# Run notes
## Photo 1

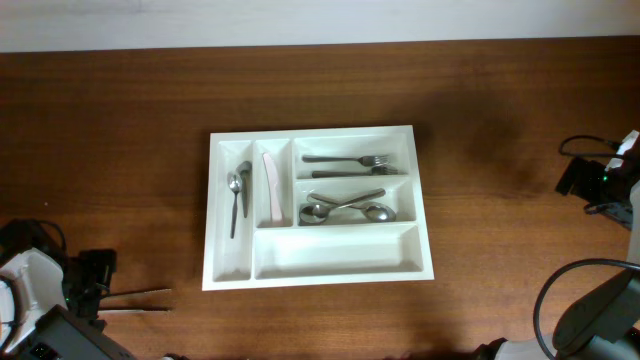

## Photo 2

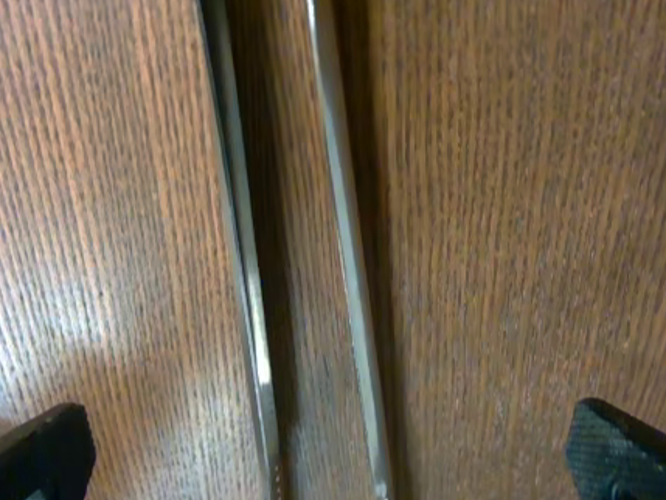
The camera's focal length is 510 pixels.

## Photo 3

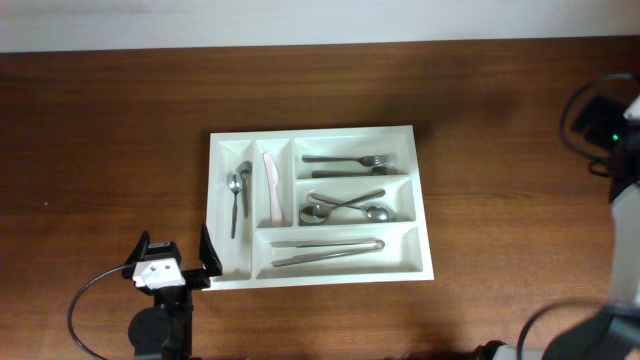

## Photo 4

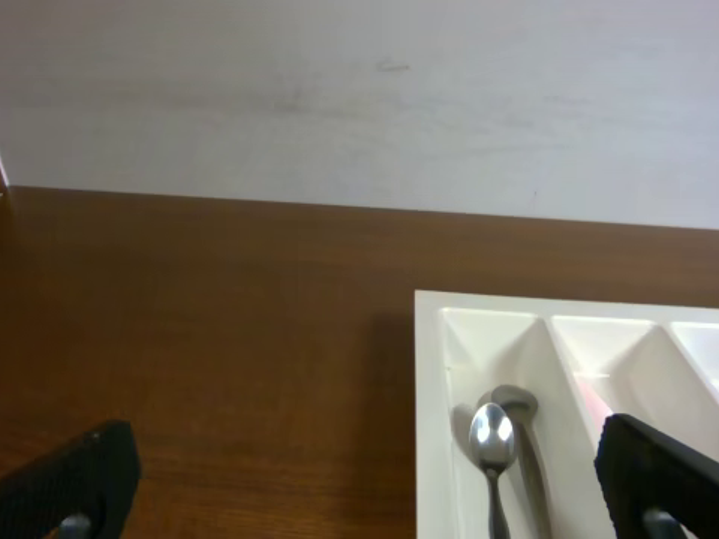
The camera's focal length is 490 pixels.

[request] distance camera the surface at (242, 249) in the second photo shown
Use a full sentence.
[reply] Along the camera's viewing axis, the surface at (242, 249) in the second photo shown is 12.6 cm out.
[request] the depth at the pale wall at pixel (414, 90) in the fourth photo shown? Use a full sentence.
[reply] The camera is separated from the pale wall at pixel (414, 90) in the fourth photo shown by 55.1 cm.
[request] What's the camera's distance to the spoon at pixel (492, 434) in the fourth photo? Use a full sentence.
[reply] The camera's distance to the spoon at pixel (492, 434) in the fourth photo comes out to 28.7 cm.
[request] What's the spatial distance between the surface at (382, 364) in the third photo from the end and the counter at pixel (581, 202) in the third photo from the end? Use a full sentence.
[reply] The segment joining the surface at (382, 364) in the third photo from the end and the counter at pixel (581, 202) in the third photo from the end has a length of 6.7 cm.
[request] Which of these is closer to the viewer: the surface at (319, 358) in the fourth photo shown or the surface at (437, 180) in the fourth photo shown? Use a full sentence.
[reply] For the surface at (319, 358) in the fourth photo shown versus the surface at (437, 180) in the fourth photo shown, closer to the camera is the surface at (319, 358) in the fourth photo shown.
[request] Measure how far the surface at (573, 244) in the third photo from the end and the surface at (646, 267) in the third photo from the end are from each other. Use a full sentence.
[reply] The real-world distance between the surface at (573, 244) in the third photo from the end and the surface at (646, 267) in the third photo from the end is approximately 2.0 cm.
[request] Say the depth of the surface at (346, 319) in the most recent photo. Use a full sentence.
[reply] The depth of the surface at (346, 319) in the most recent photo is 41.8 cm.
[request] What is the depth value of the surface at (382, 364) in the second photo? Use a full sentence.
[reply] The photo places the surface at (382, 364) in the second photo at a depth of 14.2 cm.
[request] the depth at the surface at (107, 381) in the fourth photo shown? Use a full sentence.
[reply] Along the camera's viewing axis, the surface at (107, 381) in the fourth photo shown is 35.2 cm out.
